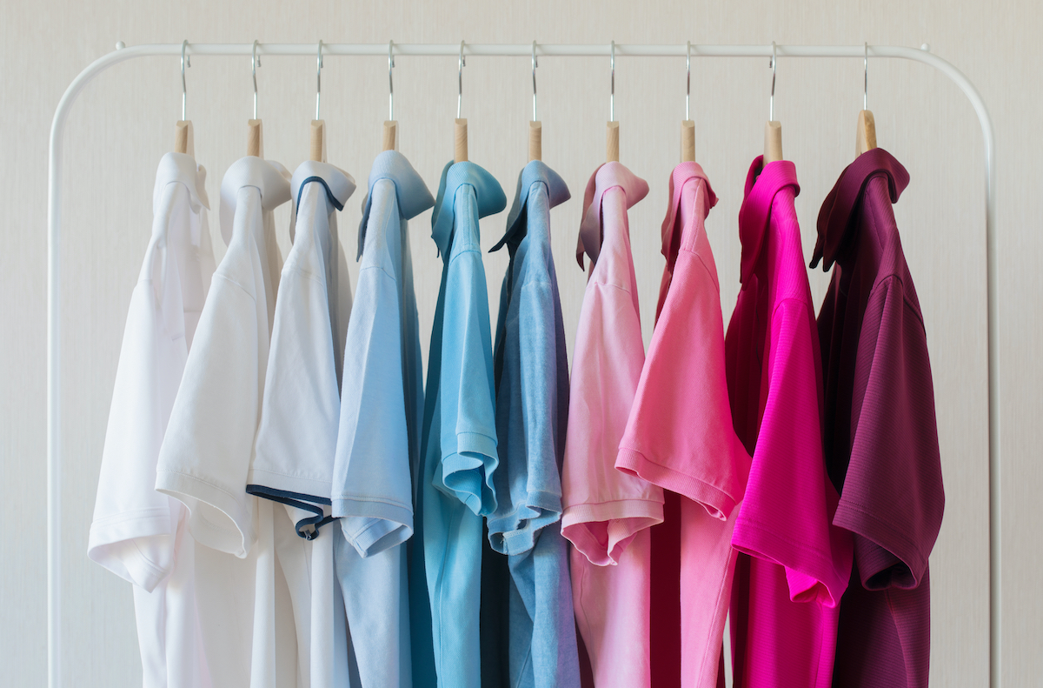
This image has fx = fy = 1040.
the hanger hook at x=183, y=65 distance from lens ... 34.0 in.
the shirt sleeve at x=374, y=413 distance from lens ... 29.5 in.
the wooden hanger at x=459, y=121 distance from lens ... 33.4 in.
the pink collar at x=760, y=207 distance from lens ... 31.5 in.
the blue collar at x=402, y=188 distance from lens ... 32.5 in.
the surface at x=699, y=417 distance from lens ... 29.1 in.
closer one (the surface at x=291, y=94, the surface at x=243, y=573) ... The surface at x=243, y=573.
